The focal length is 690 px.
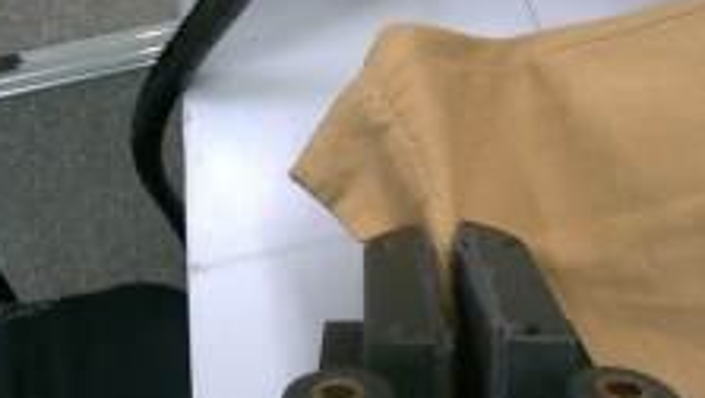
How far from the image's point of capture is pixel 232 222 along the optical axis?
17.9 cm

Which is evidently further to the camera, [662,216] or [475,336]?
[662,216]

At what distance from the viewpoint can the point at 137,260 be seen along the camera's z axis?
0.94m

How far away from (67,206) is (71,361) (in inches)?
31.47

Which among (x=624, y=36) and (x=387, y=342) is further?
(x=624, y=36)

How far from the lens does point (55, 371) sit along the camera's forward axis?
0.861 feet

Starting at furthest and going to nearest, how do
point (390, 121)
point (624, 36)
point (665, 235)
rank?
point (624, 36) > point (665, 235) > point (390, 121)

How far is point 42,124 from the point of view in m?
1.09

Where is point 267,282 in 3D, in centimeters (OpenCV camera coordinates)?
(-2.1, 2.1, 16.8)

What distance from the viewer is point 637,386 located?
0.07 meters

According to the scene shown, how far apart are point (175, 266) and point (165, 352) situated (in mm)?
678

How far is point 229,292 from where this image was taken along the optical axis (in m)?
0.17

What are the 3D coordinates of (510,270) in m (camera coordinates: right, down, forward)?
(0.021, 0.010, 0.091)

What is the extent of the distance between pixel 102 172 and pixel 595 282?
0.98m

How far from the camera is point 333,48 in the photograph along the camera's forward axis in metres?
0.21

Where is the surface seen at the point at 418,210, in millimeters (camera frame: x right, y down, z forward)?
(12, 2, 121)

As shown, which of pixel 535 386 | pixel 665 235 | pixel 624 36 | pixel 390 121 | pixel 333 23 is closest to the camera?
pixel 535 386

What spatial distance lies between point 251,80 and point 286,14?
0.03 meters

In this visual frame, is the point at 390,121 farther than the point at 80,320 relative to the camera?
No

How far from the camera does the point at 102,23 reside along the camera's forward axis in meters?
1.21

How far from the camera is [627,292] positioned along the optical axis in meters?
0.14

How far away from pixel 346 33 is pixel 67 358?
6.57 inches

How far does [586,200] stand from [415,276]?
0.276 ft
